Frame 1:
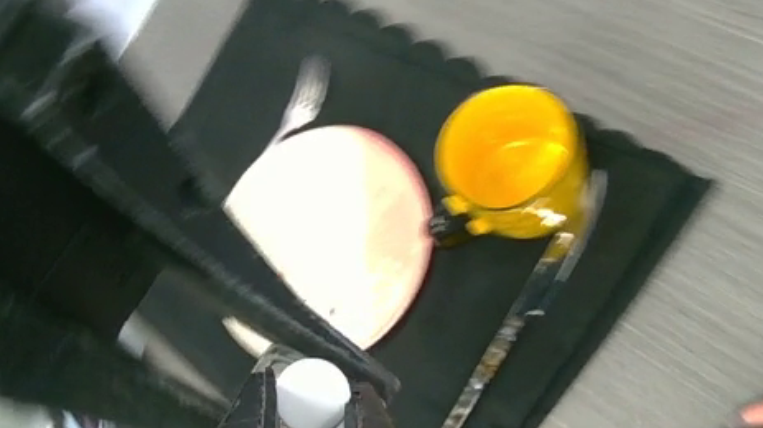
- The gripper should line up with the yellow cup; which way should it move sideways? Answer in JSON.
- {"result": "right"}
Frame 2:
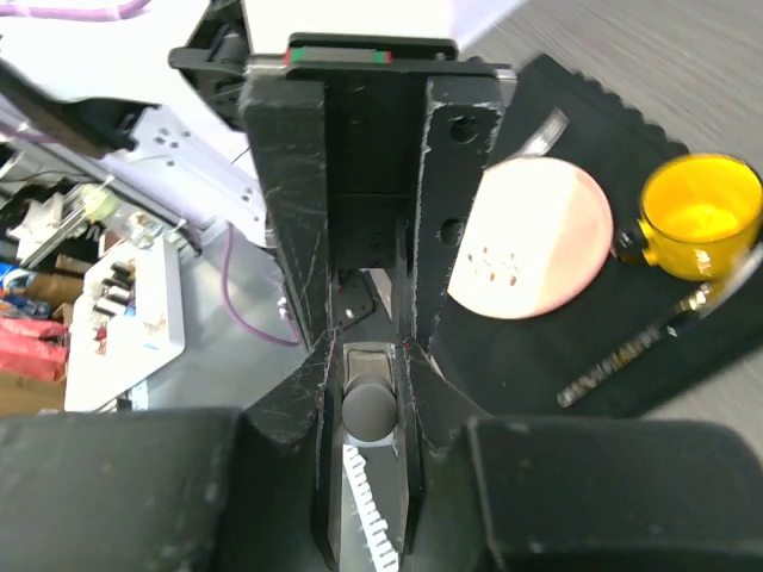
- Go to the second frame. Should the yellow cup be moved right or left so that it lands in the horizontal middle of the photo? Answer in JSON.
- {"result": "left"}
